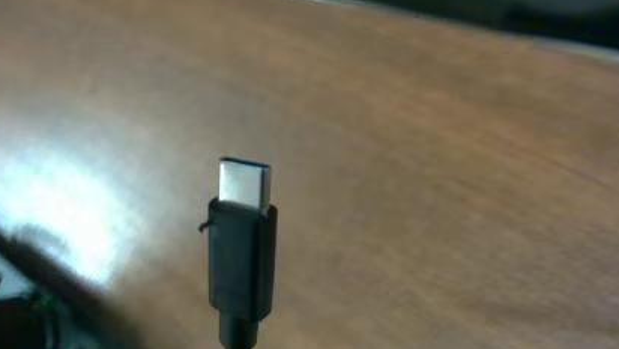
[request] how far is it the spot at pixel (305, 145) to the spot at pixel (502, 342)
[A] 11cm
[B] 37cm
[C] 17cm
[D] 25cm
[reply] C
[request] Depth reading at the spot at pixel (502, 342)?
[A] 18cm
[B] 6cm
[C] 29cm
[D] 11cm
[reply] C
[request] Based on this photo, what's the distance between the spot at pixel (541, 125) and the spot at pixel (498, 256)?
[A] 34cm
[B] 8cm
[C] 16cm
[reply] B
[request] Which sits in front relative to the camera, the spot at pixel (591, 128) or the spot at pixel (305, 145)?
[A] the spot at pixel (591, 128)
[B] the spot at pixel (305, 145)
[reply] A
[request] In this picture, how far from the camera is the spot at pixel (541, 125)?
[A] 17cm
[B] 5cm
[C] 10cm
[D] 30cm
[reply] D
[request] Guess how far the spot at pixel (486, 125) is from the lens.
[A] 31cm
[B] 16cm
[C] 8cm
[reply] A
